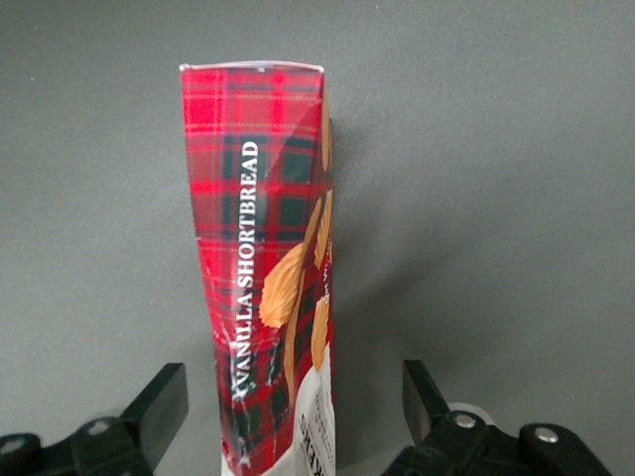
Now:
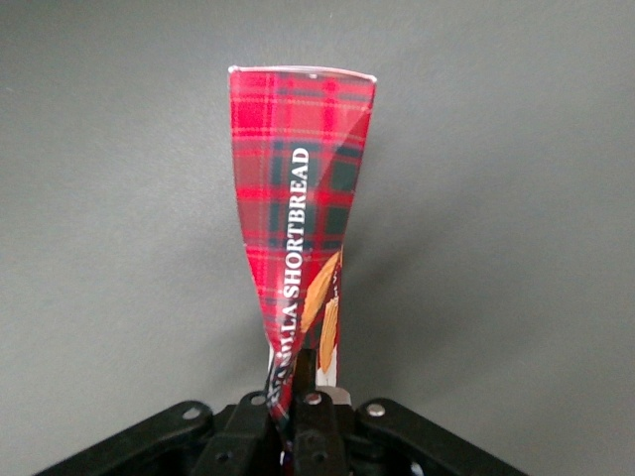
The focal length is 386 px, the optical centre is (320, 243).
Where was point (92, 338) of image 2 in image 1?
[105, 346]
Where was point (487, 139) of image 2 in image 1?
[541, 149]
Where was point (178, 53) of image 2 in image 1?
[210, 45]
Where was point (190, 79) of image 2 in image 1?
hidden
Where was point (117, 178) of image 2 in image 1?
[139, 177]
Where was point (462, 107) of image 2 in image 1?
[516, 113]
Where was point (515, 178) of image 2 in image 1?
[570, 193]
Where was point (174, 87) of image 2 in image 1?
hidden
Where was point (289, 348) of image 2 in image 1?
moved
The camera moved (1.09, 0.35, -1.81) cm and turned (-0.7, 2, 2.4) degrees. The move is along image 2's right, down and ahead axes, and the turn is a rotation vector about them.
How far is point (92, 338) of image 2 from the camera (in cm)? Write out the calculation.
Same point in image 1: (105, 346)
Lens distortion: small
Corrected for the turn = (105, 346) rotated by (0.7, -2, -2.4) degrees = (92, 352)
Disparity in y = 352 − 338 = 14 px
Pixels from centre = 352 − 243 = 109 px
Depth = (focal length × move down − pixels from centre × move ahead) ÷ disparity = (386 × 0.35 − 109 × (-1.81)) ÷ 14 = (135.1 − (-197.29)) ÷ 14 = 332.39 ÷ 14 = 23.7 cm
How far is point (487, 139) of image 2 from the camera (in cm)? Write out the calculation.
Same point in image 1: (541, 149)
Lens distortion: small
Corrected for the turn = (541, 149) rotated by (0.7, -2, -2.4) degrees = (520, 137)
Disparity in x = 520 − 487 = 33 px
Pixels from centre = 520 − 320 = 200 px
Depth = (focal length × move right − pixels from centre × move ahead) ÷ disparity = (386 × 1.09 − 200 × (-1.81)) ÷ 33 = (420.74 − (-362)) ÷ 33 = 782.74 ÷ 33 = 23.7 cm
